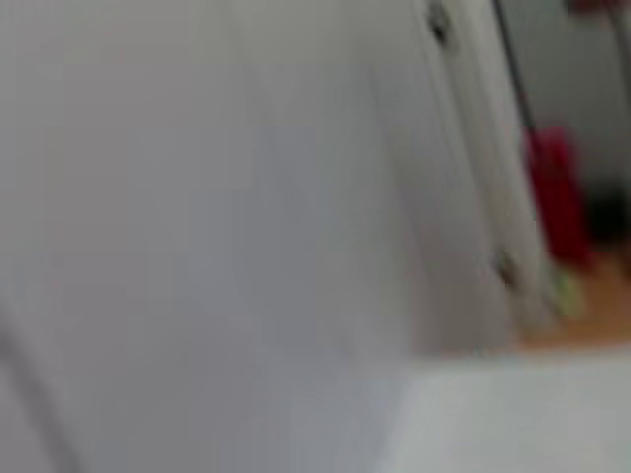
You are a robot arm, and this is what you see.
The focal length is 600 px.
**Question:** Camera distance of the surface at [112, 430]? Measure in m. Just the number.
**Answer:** 0.445

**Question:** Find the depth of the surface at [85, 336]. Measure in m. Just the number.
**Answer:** 0.437

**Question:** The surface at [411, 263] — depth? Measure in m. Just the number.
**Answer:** 1.062

